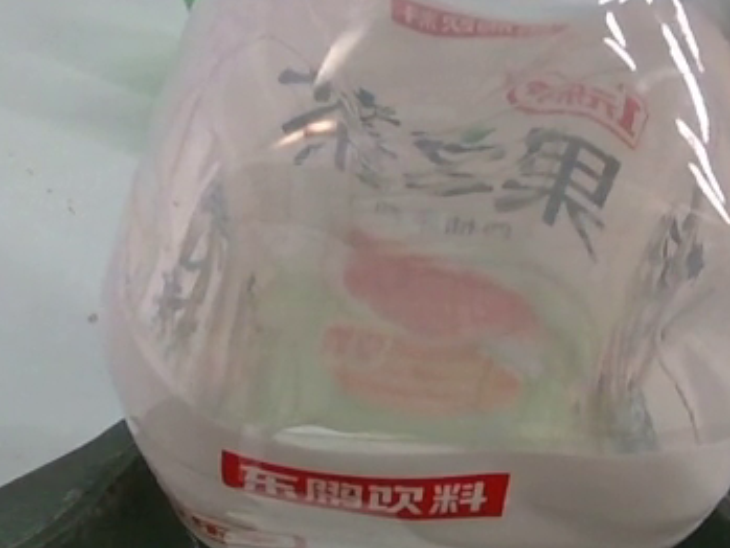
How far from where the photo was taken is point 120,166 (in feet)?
1.307

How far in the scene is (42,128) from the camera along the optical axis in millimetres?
409

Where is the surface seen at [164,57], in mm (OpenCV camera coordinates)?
(-101, -110, 426)

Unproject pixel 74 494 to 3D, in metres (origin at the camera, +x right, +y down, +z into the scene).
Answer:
(-0.033, 0.025, 0.094)

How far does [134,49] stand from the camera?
1.406 feet

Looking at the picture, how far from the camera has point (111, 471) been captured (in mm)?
101

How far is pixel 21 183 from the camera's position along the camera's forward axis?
39.7 centimetres

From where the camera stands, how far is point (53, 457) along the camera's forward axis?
13.40 inches

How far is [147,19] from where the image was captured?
43.6 centimetres

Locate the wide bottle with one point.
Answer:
[452, 270]

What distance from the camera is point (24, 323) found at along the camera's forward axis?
366mm
